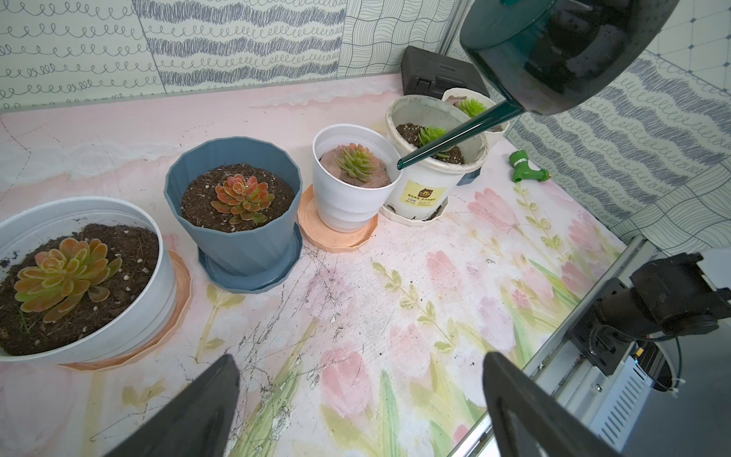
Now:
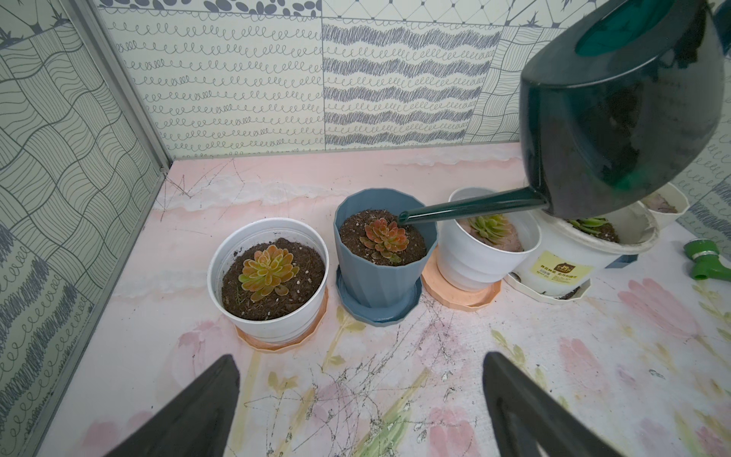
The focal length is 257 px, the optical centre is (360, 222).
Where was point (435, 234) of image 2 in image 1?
[298, 183]
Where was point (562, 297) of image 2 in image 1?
[428, 218]
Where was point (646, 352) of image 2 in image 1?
[485, 246]
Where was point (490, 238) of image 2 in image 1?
[360, 177]
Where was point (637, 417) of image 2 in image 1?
[478, 298]
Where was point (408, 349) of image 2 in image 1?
[295, 305]
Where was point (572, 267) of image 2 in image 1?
[431, 191]
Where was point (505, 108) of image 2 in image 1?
[373, 36]
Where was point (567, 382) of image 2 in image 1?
[433, 288]
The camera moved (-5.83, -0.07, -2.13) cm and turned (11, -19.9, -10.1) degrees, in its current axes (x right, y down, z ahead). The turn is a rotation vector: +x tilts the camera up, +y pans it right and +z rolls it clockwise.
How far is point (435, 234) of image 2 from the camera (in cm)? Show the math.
Match in image 1: (298, 183)
Lens distortion: small
Corrected for the turn = (298, 183) rotated by (-11, 19.9, 10.1) degrees = (392, 231)
Parallax in x = 392 - 435 = -43 px
Pixels from centre = 392 - 360 = 32 px
Depth = (focal length * move right - pixels from centre * move ahead) / parallax = (257 * (-5.83) - 32 * (-2.13)) / (-43) = (-1498.31 - (-68.16)) / (-43) = -1430.15 / (-43) = 33.3 cm
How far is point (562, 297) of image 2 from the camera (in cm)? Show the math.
Match in image 1: (428, 218)
Lens distortion: small
Corrected for the turn = (428, 218) rotated by (-11, 19.9, 10.1) degrees = (536, 295)
Parallax in x = 536 - 562 = -26 px
Pixels from centre = 536 - 360 = 176 px
Depth = (focal length * move right - pixels from centre * move ahead) / parallax = (257 * (-5.83) - 176 * (-2.13)) / (-26) = (-1498.31 - (-374.88)) / (-26) = -1123.43 / (-26) = 43.2 cm
